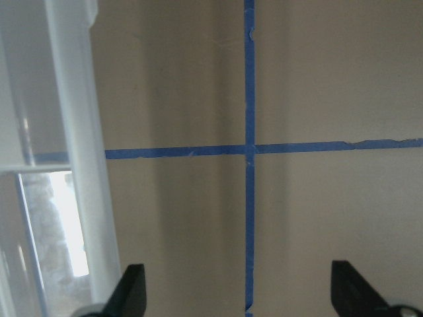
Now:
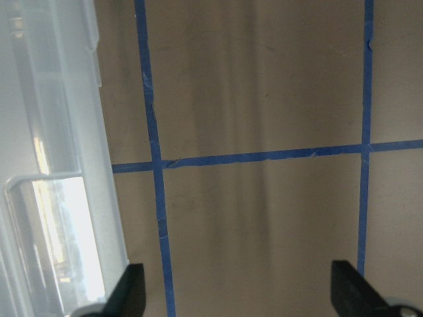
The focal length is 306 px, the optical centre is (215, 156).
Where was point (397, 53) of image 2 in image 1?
[283, 46]
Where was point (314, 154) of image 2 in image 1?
[193, 153]
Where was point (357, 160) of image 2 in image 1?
[241, 162]
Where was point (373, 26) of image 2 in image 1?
[255, 15]
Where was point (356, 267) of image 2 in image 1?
[244, 273]
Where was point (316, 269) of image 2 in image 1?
[200, 273]
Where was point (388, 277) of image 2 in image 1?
[279, 285]
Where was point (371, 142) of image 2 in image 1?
[256, 143]
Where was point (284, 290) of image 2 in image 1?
[166, 294]
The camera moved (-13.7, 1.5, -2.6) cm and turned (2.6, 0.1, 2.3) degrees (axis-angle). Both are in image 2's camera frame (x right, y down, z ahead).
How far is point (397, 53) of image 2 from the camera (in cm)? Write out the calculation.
Match in image 1: (283, 46)
Lens distortion: small
Corrected for the turn = (283, 46) rotated by (-2.6, -0.1, -2.3) degrees = (277, 59)
Disparity in x = 277 - 397 = -120 px
Pixels from centre = 277 - 215 = 62 px
Depth = (focal length * move right - pixels from centre * move ahead) / disparity = (306 * (-13.7) - 62 * (-2.6)) / (-120) = (-4192.2 - (-161.2)) / (-120) = -4031 / (-120) = 33.6 cm
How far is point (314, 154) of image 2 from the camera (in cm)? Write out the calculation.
Match in image 1: (193, 153)
Lens distortion: small
Corrected for the turn = (193, 153) rotated by (-2.6, -0.1, -2.3) degrees = (193, 168)
Disparity in x = 193 - 314 = -121 px
Pixels from centre = 193 - 215 = -22 px
Depth = (focal length * move right - pixels from centre * move ahead) / disparity = (306 * (-13.7) - (-22) * (-2.6)) / (-121) = (-4192.2 - 57.2) / (-121) = -4249.4 / (-121) = 35.1 cm
